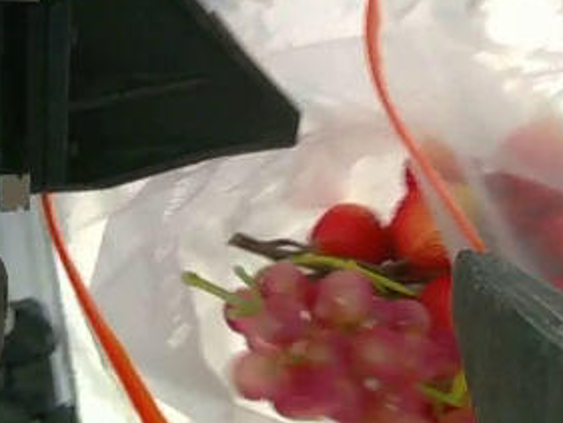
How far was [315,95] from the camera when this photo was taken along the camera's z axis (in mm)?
504

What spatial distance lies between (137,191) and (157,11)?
0.366 metres

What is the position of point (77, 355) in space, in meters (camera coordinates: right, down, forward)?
(-0.136, 0.095, 0.527)

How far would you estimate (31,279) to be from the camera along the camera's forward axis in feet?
1.907

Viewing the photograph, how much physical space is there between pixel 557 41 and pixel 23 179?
1.111 feet

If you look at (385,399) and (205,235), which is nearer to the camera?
(385,399)

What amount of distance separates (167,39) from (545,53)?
0.948 feet

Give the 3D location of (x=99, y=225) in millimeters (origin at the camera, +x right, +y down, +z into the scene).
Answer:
(-130, 10, 563)

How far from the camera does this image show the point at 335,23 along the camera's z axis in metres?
0.517

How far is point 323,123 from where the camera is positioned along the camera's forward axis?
491mm

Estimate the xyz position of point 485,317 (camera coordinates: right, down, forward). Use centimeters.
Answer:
(3.3, 1.7, 13.0)

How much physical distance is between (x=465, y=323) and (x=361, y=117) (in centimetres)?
34.4

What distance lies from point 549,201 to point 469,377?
10.89 inches

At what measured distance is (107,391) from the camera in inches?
19.73

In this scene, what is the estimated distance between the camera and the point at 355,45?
50.1cm

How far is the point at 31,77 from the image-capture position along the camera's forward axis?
0.175 meters

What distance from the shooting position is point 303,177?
1.584 ft

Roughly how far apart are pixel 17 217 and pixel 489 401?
546 millimetres

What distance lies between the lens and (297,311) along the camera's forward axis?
0.281 meters
